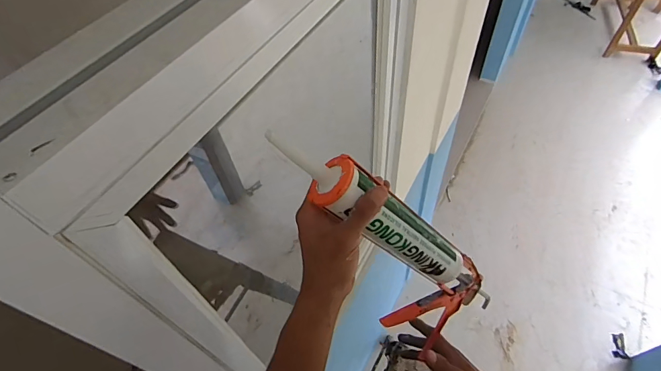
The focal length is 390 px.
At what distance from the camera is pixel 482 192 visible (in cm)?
249.8

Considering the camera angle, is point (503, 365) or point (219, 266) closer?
point (219, 266)

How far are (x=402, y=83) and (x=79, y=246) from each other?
69.9 centimetres

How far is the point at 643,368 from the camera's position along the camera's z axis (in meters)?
1.843

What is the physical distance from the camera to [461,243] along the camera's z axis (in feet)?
7.694

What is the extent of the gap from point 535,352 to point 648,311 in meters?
0.688

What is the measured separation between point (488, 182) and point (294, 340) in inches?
95.31

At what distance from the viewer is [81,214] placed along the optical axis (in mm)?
289

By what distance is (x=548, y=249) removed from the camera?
2.297m

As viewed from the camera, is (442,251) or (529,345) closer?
(442,251)

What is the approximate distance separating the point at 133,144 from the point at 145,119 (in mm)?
21

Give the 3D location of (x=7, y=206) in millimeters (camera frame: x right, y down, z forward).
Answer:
(-189, 13, 239)

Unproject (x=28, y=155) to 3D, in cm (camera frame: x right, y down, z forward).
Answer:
(-18.7, -1.8, 25.3)

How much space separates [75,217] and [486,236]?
2.389m

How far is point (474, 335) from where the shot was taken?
2.011 meters

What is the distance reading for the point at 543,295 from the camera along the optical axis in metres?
2.148

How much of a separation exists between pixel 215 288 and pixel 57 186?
0.759 metres

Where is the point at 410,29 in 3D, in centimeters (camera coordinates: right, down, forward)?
(15.5, -29.9, 74.7)

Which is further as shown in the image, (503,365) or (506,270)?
(506,270)

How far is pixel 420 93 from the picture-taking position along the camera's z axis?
119.4 cm

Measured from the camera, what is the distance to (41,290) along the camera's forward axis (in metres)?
0.277

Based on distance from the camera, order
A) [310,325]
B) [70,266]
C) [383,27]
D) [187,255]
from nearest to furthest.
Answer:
1. [70,266]
2. [310,325]
3. [383,27]
4. [187,255]

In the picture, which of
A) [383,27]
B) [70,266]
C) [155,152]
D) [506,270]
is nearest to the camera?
[70,266]
